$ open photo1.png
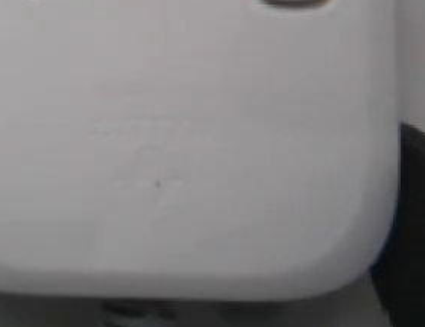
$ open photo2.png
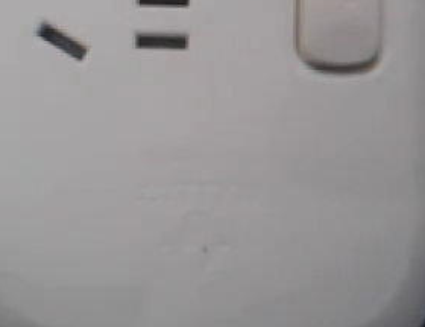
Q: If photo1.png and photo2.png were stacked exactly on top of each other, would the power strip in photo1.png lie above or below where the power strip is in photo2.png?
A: above
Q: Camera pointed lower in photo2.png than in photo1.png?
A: no
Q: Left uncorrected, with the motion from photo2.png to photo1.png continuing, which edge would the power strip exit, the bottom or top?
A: top
